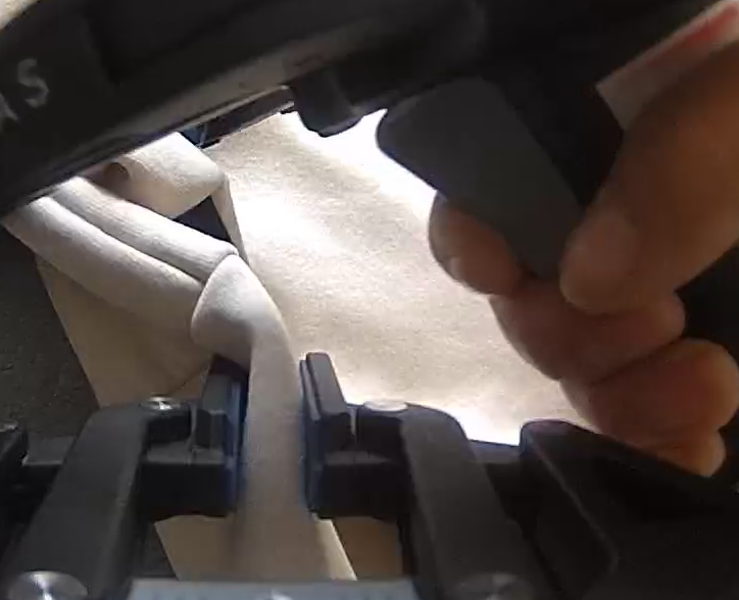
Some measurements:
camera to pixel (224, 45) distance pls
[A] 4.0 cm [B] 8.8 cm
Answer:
[B] 8.8 cm
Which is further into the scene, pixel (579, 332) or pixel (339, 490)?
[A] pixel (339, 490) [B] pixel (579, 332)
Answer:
[B] pixel (579, 332)
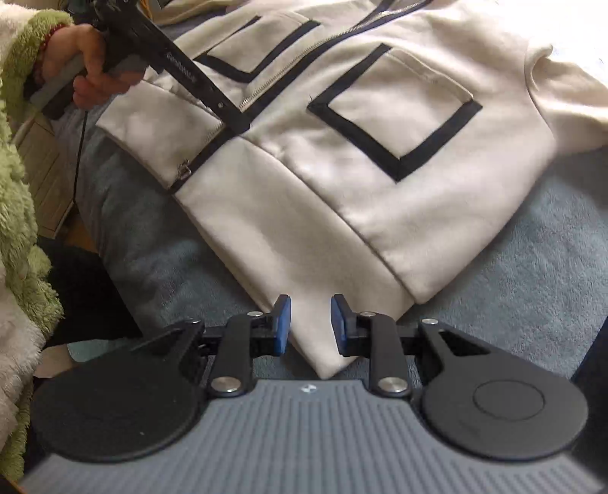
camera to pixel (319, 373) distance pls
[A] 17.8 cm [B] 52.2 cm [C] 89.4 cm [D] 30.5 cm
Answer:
[A] 17.8 cm
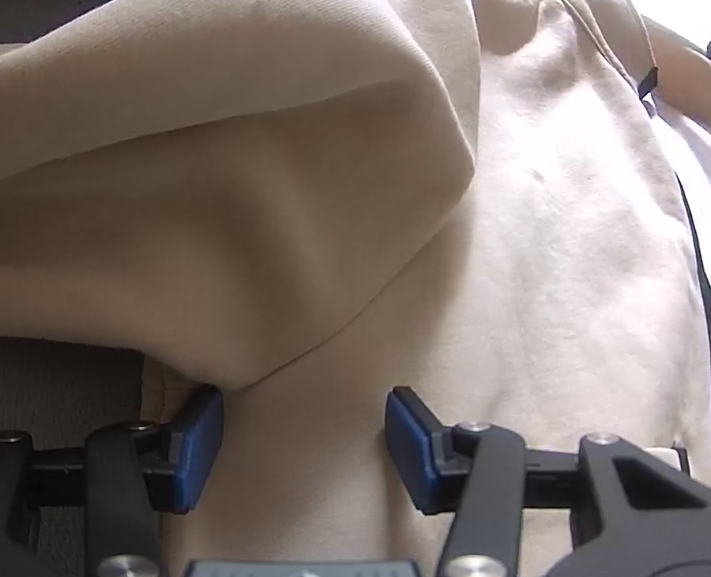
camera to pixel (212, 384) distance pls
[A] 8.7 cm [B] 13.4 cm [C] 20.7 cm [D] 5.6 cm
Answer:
[B] 13.4 cm
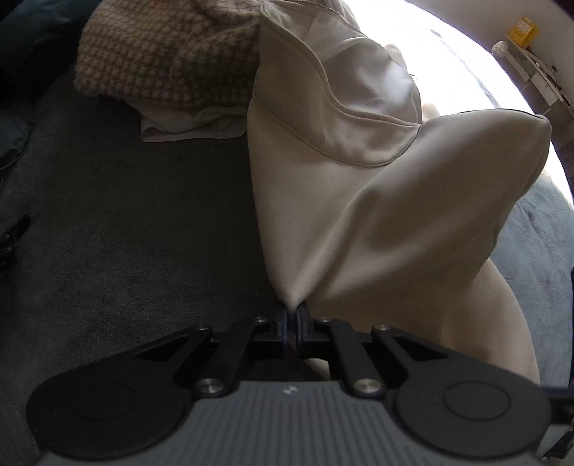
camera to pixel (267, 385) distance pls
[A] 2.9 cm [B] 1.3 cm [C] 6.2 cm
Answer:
[C] 6.2 cm
